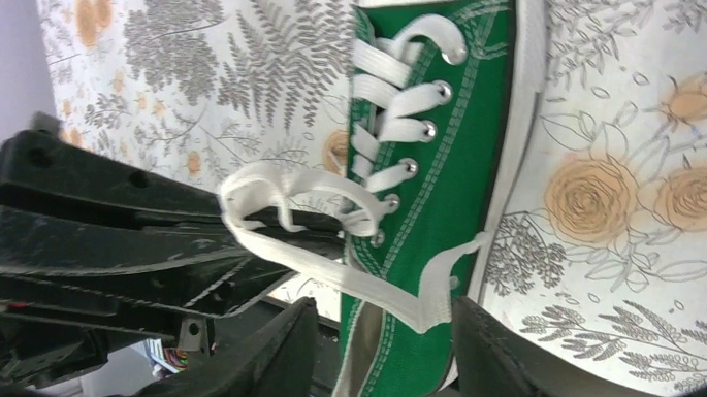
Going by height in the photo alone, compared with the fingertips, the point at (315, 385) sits lower.
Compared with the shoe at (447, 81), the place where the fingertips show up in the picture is lower.
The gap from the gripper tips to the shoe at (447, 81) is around 4.1 inches.
